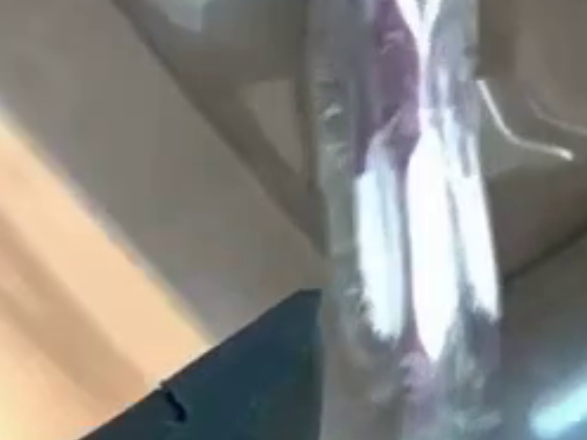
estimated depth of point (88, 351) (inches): 10.7
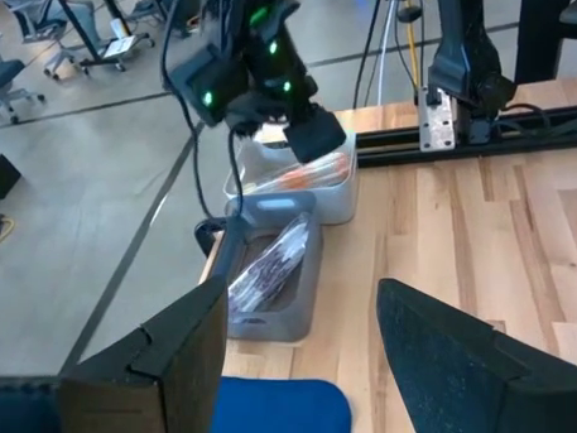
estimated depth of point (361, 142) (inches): 28.5
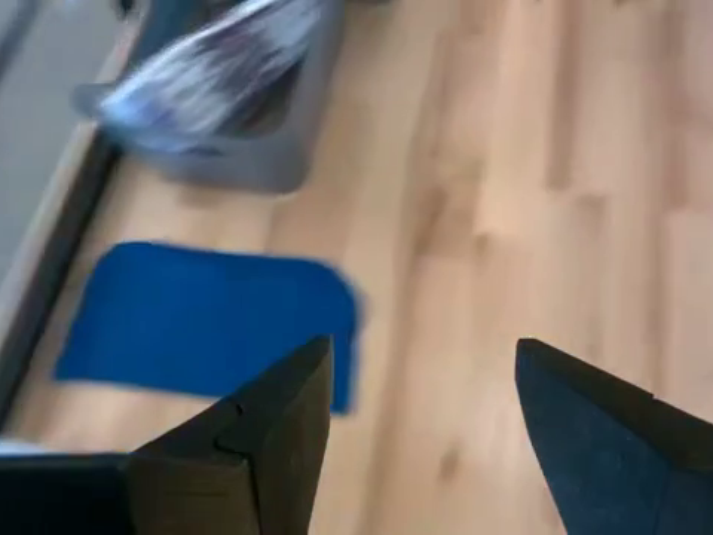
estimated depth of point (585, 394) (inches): 2.9
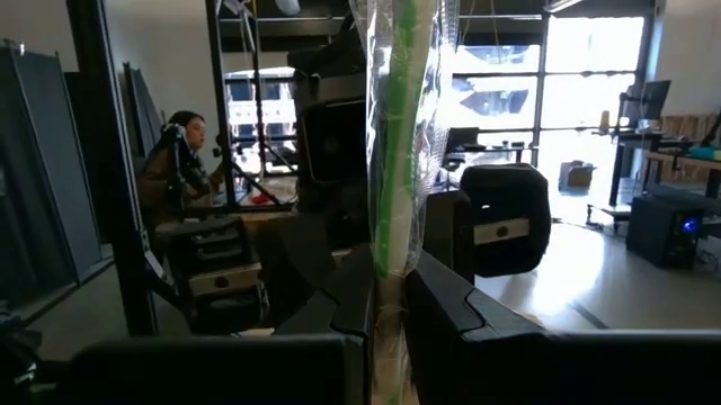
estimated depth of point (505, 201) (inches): 6.9
